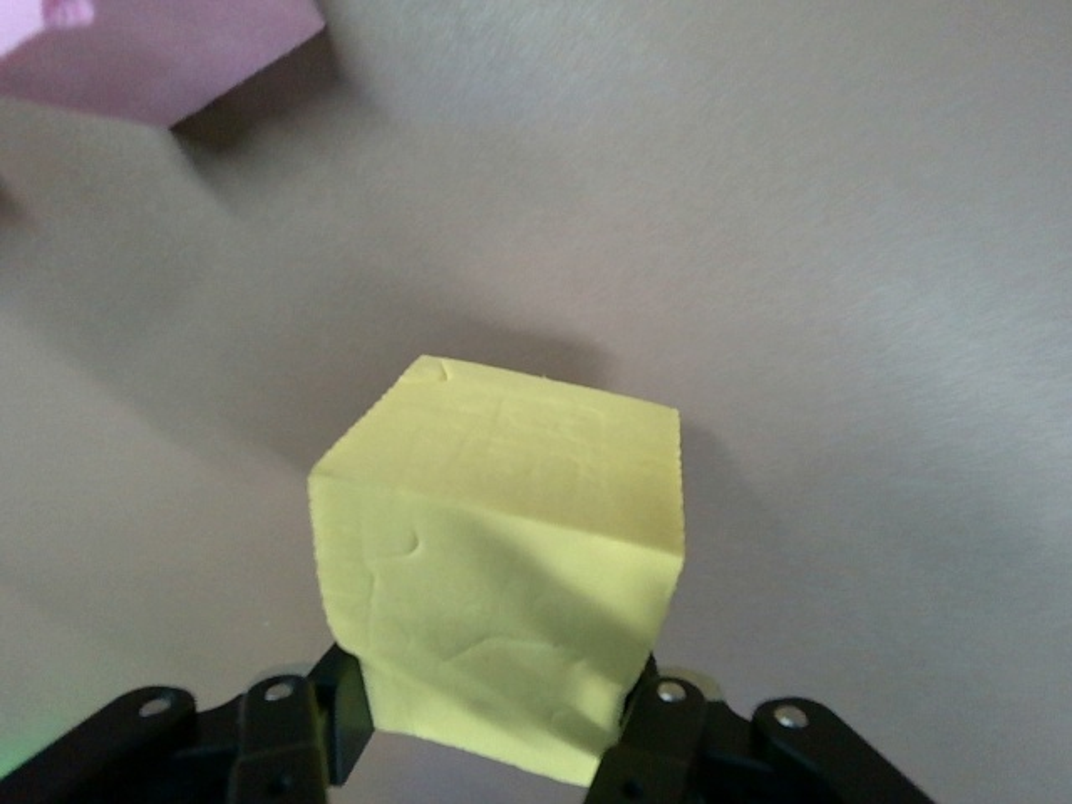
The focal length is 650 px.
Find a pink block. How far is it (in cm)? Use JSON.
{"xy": [136, 59], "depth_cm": 15.0}
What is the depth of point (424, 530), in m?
0.107
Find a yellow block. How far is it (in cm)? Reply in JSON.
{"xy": [499, 531], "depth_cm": 10.5}
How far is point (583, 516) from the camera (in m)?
0.106
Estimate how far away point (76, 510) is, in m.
0.240
